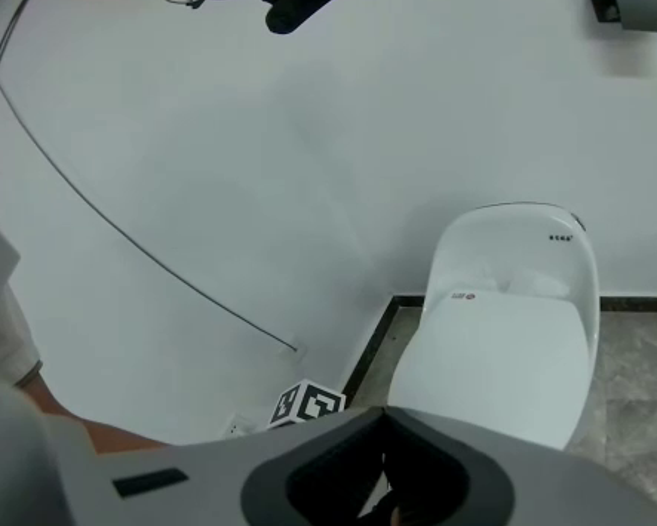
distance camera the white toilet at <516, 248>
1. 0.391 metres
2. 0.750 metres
1. 0.391 metres
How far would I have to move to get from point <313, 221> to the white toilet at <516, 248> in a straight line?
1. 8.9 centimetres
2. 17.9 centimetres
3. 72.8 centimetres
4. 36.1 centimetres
3. 72.8 centimetres
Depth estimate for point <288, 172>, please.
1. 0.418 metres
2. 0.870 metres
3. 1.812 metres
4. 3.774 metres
2. 0.870 metres
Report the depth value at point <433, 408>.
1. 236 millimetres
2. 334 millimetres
2. 334 millimetres
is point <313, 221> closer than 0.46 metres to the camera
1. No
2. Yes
1. No
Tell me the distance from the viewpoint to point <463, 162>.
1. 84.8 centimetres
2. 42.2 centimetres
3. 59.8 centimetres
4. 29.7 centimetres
3. 59.8 centimetres
